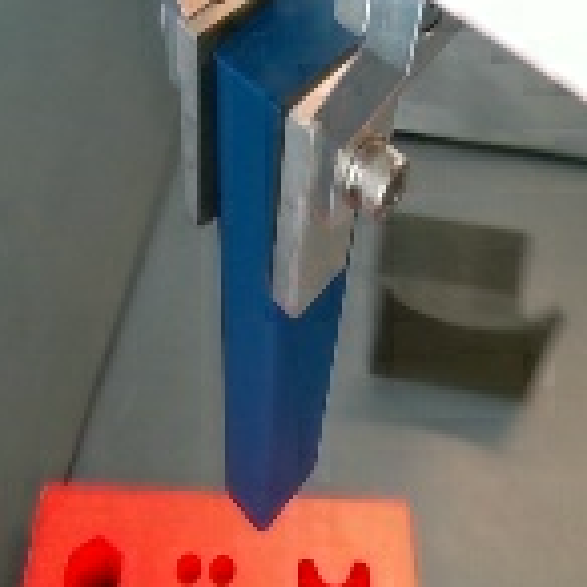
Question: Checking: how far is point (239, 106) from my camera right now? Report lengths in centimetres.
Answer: 12.2 cm

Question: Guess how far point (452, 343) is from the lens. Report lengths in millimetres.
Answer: 470 mm

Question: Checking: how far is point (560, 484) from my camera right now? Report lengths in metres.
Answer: 0.460 m

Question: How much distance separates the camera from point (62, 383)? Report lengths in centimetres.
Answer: 44.9 cm

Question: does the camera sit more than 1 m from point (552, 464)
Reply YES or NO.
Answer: NO

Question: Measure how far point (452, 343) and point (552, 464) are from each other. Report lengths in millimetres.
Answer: 97 mm

